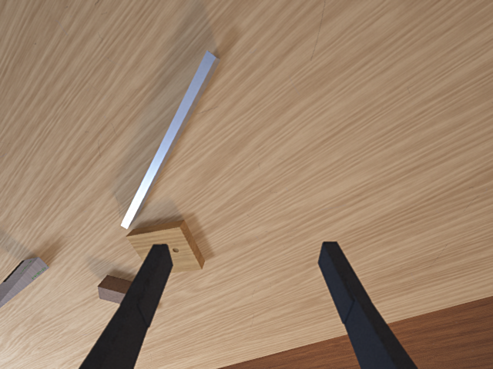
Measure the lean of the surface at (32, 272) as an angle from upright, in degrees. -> 0
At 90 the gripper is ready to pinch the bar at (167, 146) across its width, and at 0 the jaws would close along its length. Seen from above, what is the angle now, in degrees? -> 55
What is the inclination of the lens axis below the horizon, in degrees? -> 63
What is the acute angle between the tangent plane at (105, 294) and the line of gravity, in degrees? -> 90
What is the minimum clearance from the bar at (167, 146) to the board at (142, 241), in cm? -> 1.7
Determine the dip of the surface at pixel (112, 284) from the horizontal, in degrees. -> 90
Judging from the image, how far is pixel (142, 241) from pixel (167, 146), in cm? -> 18.0
